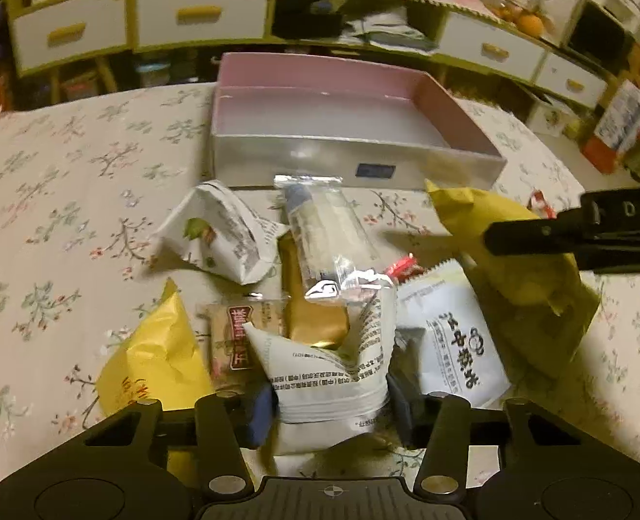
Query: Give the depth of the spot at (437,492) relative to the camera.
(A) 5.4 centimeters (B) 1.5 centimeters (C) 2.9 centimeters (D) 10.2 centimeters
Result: (A)
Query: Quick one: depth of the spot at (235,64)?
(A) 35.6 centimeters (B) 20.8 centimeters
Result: (A)
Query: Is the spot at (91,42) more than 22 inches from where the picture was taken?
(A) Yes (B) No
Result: (A)
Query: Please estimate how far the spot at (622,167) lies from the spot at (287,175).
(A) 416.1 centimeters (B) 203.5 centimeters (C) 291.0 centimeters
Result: (B)
